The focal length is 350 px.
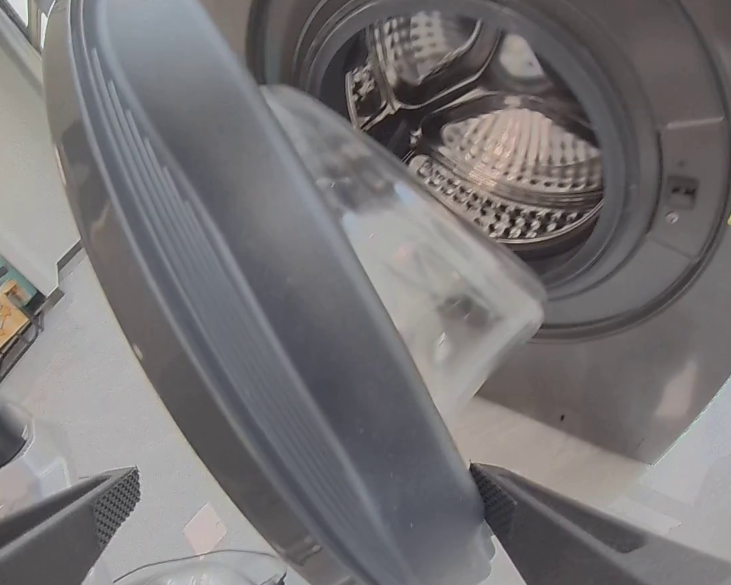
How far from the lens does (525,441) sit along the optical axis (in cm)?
55.5

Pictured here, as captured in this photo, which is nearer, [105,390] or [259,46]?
[259,46]

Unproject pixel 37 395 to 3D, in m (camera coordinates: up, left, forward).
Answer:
(-0.562, 1.713, 1.293)

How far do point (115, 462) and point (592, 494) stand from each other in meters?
1.187

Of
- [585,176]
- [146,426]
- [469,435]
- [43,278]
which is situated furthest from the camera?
[43,278]

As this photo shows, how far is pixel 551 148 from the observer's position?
502mm

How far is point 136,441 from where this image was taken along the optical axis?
85.4 centimetres

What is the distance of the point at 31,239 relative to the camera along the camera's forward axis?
223.1 centimetres

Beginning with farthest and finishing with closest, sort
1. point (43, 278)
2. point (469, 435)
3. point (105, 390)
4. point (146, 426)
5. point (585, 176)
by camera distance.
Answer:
point (43, 278) > point (105, 390) > point (146, 426) > point (469, 435) > point (585, 176)

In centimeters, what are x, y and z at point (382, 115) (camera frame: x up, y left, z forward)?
(32.5, -4.0, 61.1)

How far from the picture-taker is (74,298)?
1.946m

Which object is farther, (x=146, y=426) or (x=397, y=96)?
(x=146, y=426)

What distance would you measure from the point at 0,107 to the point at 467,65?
3.849m

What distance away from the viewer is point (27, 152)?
2088 mm

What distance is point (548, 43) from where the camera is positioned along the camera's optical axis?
0.181 meters

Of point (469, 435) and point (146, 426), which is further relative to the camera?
point (146, 426)

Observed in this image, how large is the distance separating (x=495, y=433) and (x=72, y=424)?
1.466m

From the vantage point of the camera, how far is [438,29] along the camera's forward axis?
46.3 cm

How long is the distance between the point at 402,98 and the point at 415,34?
120 millimetres

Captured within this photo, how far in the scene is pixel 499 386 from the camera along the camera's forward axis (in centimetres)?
55.4

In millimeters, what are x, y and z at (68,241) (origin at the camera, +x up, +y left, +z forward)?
(511, 2805, 2565)

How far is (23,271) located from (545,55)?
320.4 centimetres

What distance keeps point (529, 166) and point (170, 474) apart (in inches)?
40.43
